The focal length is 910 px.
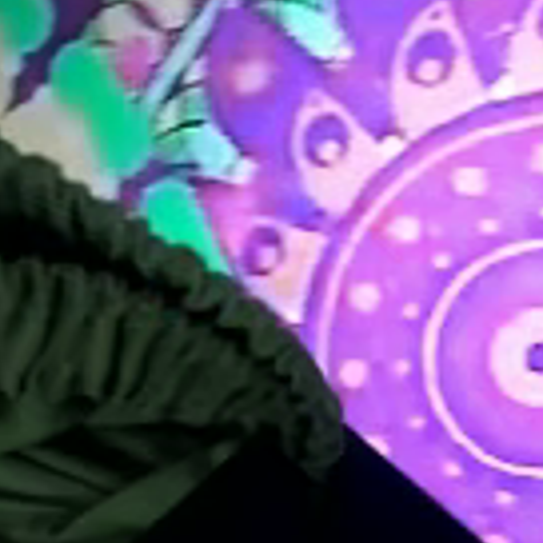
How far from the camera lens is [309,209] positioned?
280 millimetres

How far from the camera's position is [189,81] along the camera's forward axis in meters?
0.300

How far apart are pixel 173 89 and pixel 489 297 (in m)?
0.124

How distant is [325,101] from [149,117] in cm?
6.2

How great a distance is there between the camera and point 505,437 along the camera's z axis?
9.92 inches

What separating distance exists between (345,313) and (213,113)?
78 millimetres

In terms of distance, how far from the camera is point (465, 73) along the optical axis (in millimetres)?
262

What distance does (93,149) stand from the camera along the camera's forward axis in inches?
12.40

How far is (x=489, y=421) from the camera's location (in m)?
0.254

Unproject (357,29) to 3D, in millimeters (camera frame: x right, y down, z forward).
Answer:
(26, -72, 276)

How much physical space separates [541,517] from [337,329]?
0.078m

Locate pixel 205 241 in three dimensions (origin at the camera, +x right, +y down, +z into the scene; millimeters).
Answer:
(-21, -10, 295)

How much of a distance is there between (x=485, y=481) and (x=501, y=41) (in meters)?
0.123

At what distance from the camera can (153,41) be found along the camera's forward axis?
12.08 inches

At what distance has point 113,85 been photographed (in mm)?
313

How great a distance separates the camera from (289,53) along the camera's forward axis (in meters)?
0.286

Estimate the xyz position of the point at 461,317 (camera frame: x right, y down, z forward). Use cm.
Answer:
(5.4, 1.3, 25.9)

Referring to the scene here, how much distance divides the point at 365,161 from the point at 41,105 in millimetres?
123
